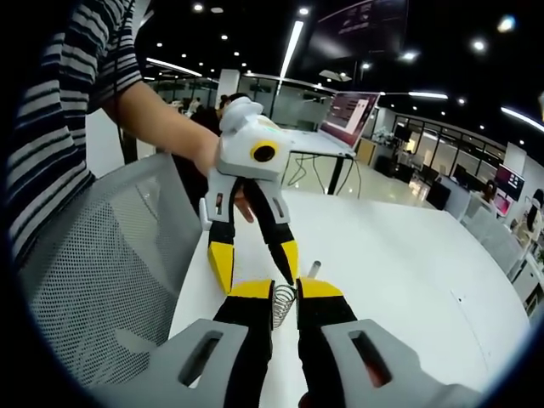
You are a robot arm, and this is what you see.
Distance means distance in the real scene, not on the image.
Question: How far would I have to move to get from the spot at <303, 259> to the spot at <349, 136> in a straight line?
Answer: They're about 47.9 centimetres apart.

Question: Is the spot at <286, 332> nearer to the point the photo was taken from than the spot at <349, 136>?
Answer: yep

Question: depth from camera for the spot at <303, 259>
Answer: 32.5 centimetres.

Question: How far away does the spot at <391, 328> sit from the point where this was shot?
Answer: Estimated at 19.6 centimetres.

